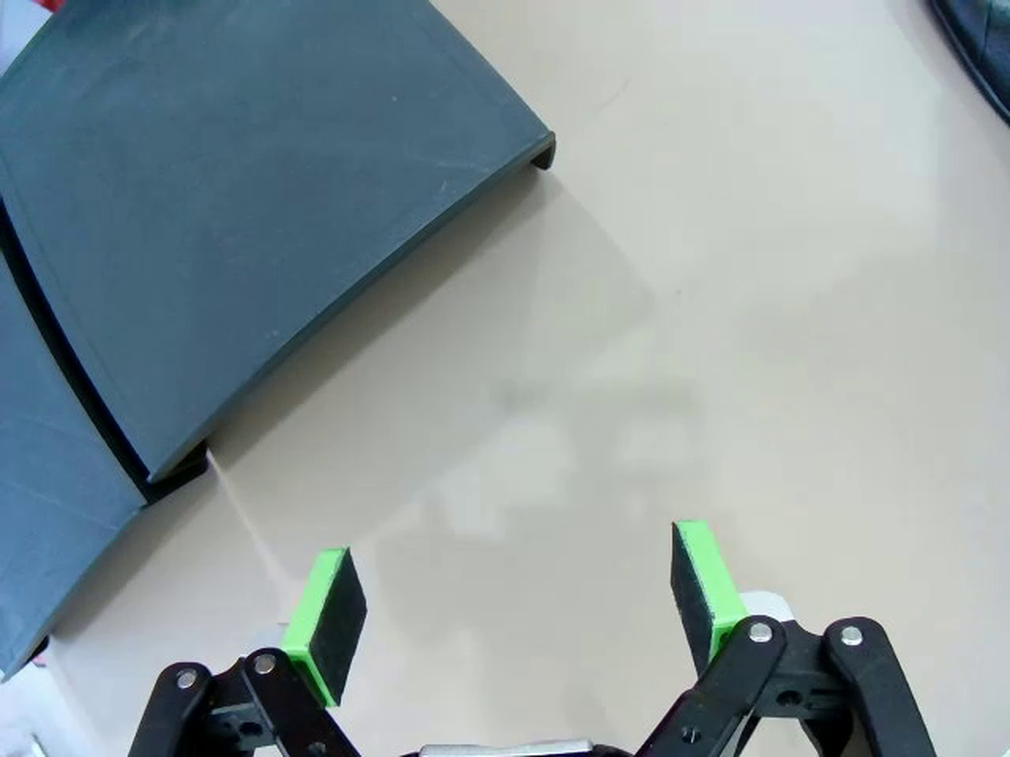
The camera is 0.245m above the table.
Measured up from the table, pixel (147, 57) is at 0.098m.
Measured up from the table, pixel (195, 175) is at 0.079m.
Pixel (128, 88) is 0.096m above the table.
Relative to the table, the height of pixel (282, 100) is 0.079m.
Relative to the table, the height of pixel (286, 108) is 0.078m.
